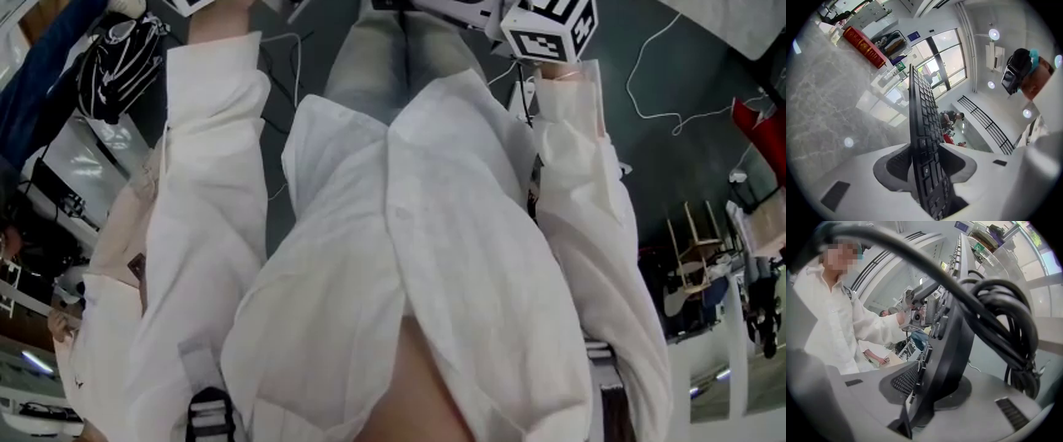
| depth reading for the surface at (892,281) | 204 centimetres |
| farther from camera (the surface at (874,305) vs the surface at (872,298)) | The surface at (874,305) |
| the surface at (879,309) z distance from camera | 252 centimetres |
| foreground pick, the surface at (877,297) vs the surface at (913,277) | The surface at (877,297) |
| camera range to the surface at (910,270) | 209 centimetres |
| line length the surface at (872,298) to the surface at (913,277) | 205 centimetres |
